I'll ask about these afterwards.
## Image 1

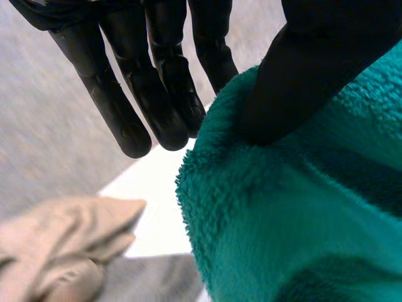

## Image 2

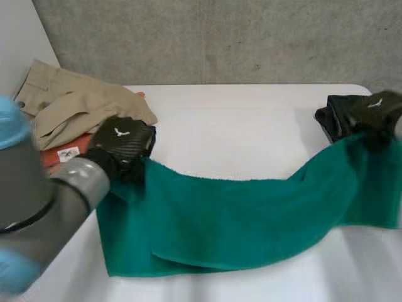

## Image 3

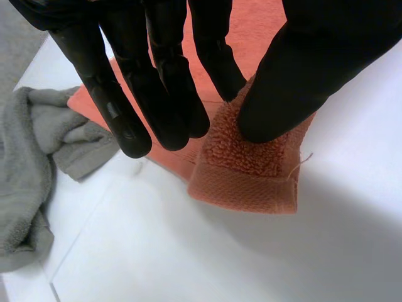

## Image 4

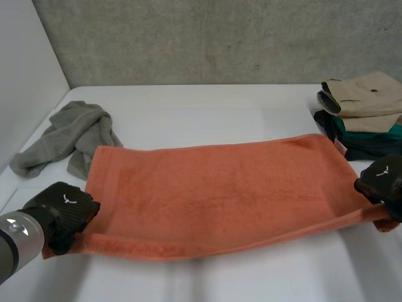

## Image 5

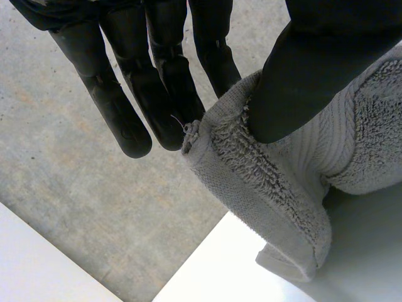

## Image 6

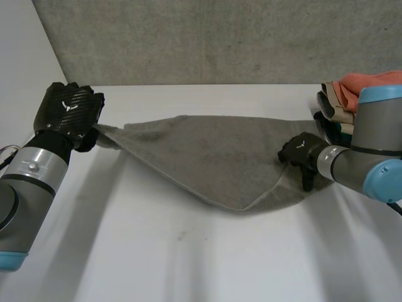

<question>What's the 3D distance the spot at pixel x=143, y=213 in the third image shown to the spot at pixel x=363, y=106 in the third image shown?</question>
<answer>Roughly 217 millimeters in a straight line.</answer>
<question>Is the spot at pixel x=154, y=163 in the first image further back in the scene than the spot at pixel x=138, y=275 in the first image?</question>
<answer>yep</answer>
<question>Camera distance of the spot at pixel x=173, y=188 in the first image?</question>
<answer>The depth is 475 millimeters.</answer>
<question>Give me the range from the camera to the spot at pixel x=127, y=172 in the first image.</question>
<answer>Roughly 696 millimeters from the viewpoint.</answer>
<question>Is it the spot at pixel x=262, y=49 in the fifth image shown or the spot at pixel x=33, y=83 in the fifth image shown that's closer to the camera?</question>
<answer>That would be the spot at pixel x=33, y=83 in the fifth image shown.</answer>
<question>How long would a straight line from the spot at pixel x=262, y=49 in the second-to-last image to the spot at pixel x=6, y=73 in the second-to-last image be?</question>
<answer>Looks like 680 millimeters.</answer>
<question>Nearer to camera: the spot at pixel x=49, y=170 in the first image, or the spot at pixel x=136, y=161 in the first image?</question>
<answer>Looks like the spot at pixel x=49, y=170 in the first image.</answer>
